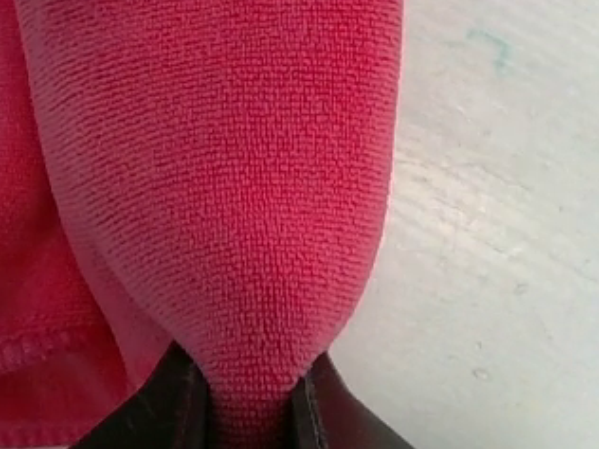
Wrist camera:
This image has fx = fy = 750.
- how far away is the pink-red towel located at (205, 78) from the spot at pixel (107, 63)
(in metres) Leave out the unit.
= 0.017
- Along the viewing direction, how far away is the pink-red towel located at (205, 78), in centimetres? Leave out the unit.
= 12.4
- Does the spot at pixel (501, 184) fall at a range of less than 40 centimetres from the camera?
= yes
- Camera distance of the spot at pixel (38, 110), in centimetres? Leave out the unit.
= 13.3
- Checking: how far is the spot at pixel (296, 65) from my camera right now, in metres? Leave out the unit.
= 0.127
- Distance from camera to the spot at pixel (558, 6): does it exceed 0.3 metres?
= no
